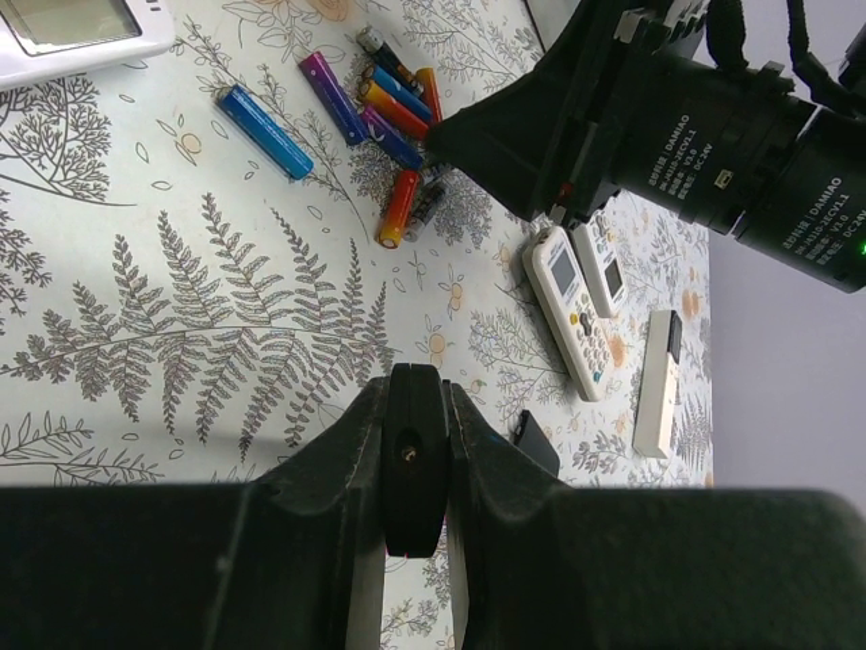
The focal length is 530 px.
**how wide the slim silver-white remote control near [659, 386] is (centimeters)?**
3.7 centimeters

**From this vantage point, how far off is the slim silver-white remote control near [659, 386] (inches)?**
20.1 inches

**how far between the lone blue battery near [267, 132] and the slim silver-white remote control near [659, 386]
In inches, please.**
17.3 inches

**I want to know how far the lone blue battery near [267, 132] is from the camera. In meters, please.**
0.212 meters

